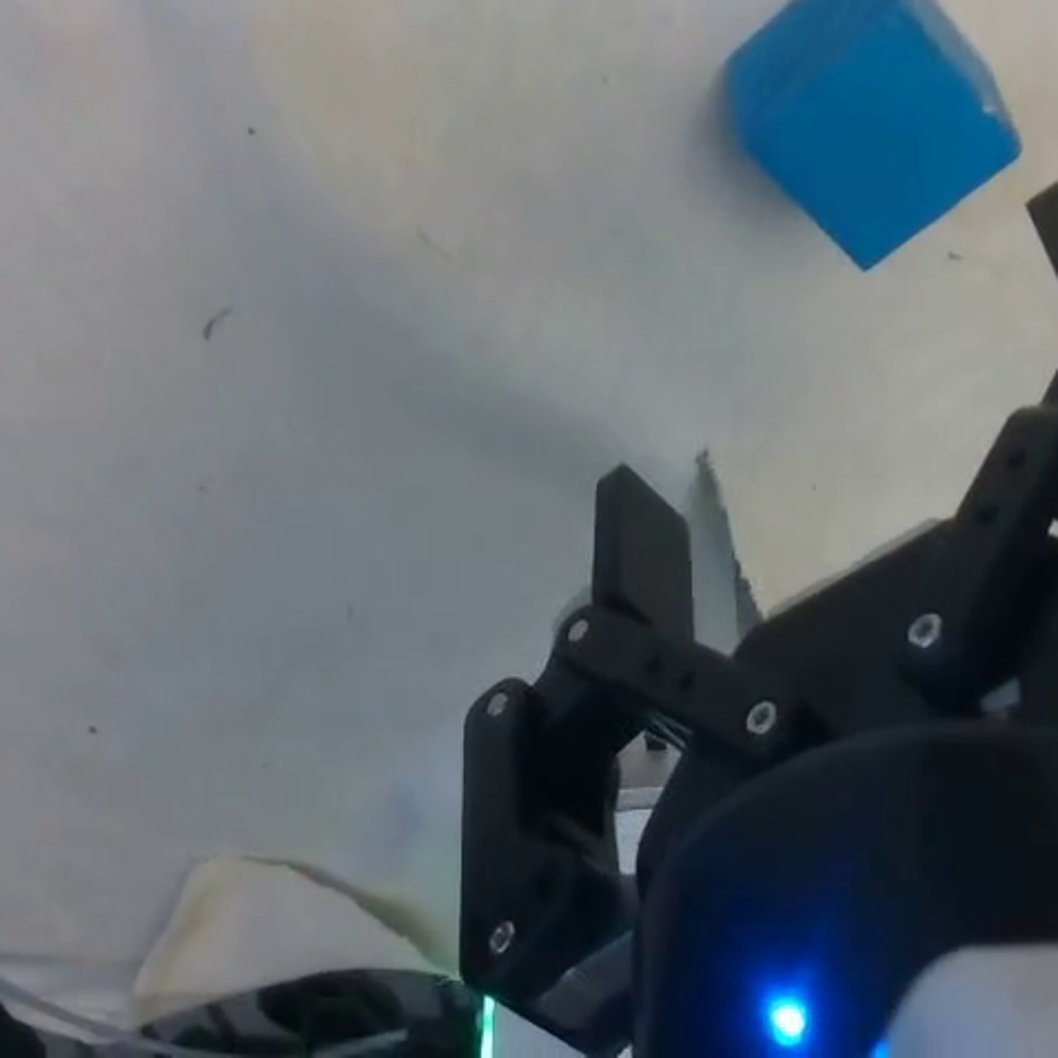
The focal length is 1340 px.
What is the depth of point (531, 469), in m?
0.450
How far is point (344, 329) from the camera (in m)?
0.412
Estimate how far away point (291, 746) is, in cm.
55.0
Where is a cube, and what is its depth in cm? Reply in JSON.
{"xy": [872, 116], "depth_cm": 31.8}
